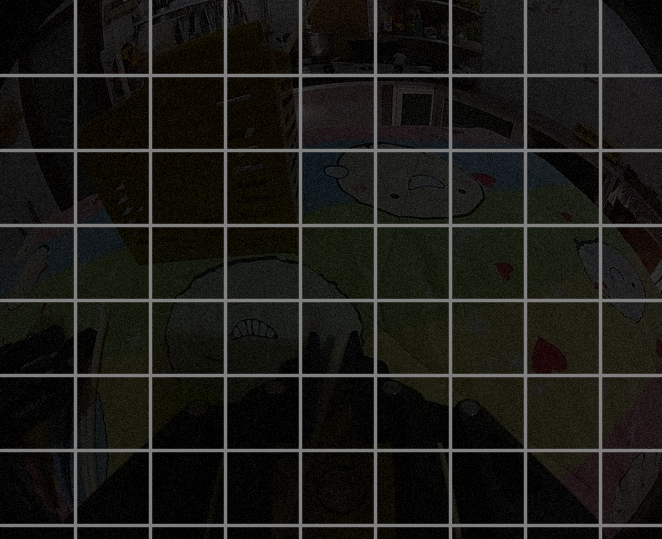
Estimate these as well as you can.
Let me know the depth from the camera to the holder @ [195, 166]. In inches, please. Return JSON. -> {"estimate_in": 4.9}
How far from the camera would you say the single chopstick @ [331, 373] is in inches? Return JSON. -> {"estimate_in": 4.4}
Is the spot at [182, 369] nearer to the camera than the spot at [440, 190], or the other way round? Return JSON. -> {"estimate": "spot at [182, 369]"}
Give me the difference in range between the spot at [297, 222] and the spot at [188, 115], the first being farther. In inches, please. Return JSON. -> {"estimate_in": 2.4}
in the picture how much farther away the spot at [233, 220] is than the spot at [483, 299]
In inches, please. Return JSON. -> {"estimate_in": 0.9}
